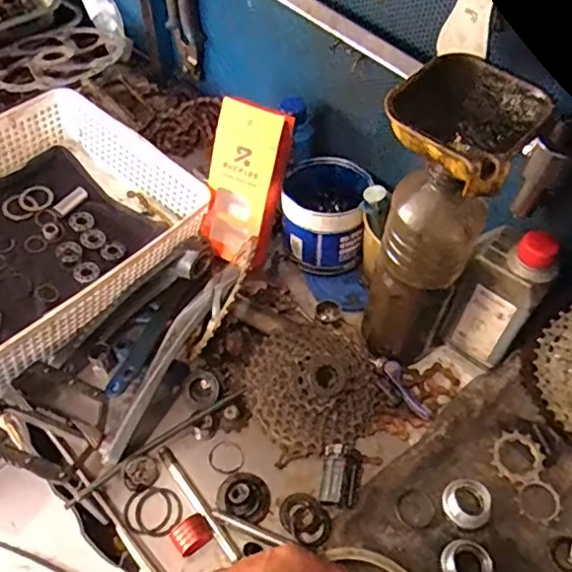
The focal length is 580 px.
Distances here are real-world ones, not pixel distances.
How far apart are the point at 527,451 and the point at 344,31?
436 millimetres

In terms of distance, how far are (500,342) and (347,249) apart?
0.619 feet

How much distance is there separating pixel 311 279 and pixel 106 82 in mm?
415

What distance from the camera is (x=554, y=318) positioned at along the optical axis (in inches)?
21.29

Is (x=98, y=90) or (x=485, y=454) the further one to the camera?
(x=98, y=90)

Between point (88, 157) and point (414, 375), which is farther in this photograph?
point (88, 157)

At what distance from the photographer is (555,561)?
20.45 inches

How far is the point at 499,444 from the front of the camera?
57.5 cm

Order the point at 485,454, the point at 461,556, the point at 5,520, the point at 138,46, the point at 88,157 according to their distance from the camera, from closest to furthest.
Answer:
1. the point at 461,556
2. the point at 485,454
3. the point at 88,157
4. the point at 138,46
5. the point at 5,520

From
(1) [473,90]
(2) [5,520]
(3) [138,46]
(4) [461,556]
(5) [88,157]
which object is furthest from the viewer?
(2) [5,520]

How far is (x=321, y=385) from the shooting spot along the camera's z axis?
552mm

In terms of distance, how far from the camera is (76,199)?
704mm

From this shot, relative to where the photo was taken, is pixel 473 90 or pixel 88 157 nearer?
pixel 473 90

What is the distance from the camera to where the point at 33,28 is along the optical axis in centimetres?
87.1

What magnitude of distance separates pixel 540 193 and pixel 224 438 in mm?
368

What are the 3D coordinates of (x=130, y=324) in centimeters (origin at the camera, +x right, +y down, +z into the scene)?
(-17.2, 4.3, 64.6)

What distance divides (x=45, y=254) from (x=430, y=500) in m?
0.48

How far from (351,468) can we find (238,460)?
0.11 meters

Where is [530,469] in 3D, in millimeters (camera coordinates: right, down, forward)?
(235, 177, 563)

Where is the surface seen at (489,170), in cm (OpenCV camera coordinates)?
(12.3, -7.0, 35.4)

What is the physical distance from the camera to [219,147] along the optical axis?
0.64 metres

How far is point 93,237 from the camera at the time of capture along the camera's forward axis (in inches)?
26.89

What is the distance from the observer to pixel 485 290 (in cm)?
54.1
